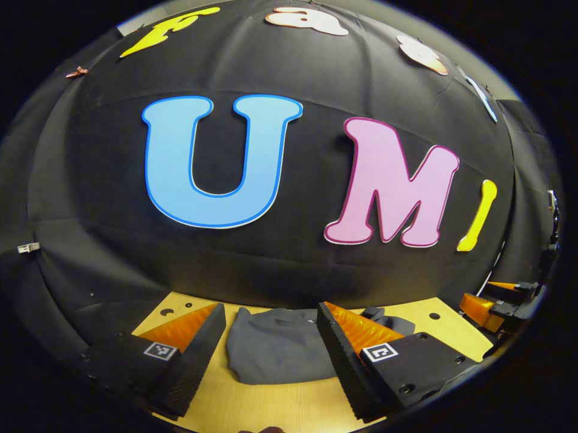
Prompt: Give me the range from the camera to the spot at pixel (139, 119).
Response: 28.3 centimeters

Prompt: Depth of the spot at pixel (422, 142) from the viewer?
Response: 34.7 centimeters

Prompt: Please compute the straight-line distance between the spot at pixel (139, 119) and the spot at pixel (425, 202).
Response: 71.2 centimeters

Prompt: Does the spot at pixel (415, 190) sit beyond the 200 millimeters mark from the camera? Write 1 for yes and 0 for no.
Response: 1

